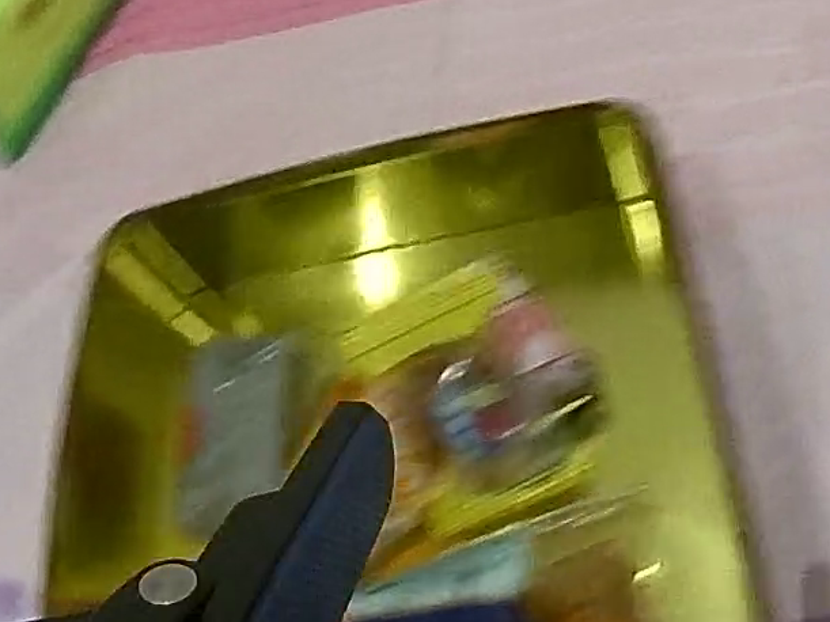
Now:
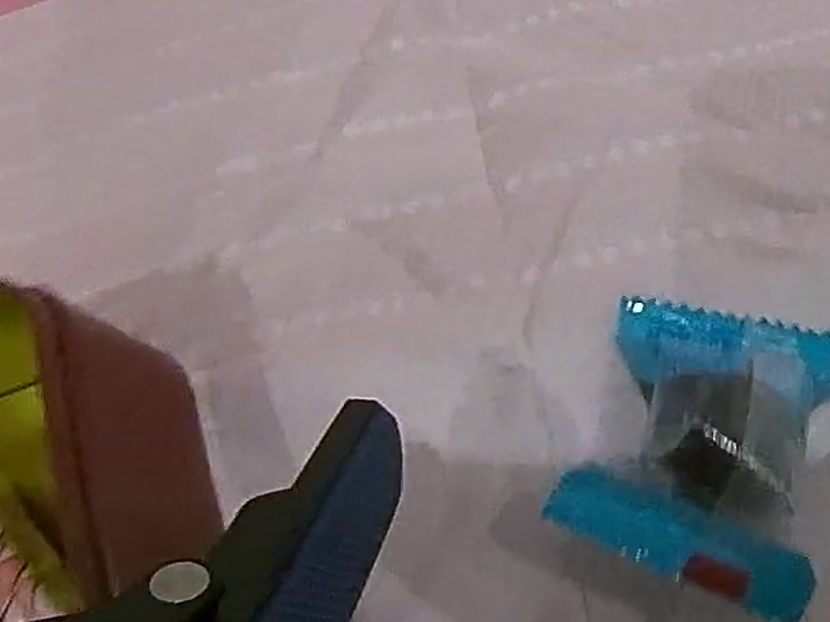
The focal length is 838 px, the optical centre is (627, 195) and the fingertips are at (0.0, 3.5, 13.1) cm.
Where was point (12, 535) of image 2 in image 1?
[537, 294]
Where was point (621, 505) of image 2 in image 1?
out of view
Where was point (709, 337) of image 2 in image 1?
out of view
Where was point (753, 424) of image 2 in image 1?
out of view
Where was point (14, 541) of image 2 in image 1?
[540, 296]
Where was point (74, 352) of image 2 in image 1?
[660, 160]
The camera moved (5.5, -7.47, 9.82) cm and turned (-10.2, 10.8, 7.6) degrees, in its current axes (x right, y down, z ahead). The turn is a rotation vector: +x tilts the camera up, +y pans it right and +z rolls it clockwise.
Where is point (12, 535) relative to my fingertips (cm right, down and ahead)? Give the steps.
Match in image 1: (537, 294)
Lens distortion: too large to triangulate
Depth ~ 12.4 cm
Right of the camera ~ -12.4 cm
Down from the camera ~ 6.9 cm
From the fingertips = (right, down, depth) - fingertips = (-12.4, 6.9, 12.4) - (0.0, 3.5, 13.1) = (-12.4, 3.4, -0.7) cm
Is that point where the fingertips would close? no
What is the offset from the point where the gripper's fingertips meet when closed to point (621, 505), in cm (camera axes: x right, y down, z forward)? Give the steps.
Match in image 1: out of view, so can't triangulate
Depth ~ 12.6 cm
Right of the camera ~ -0.1 cm
Down from the camera ~ 4.9 cm
From the fingertips = (right, down, depth) - fingertips = (-0.1, 4.9, 12.6) - (0.0, 3.5, 13.1) = (-0.1, 1.4, -0.5) cm
Is that point where the fingertips would close? maybe
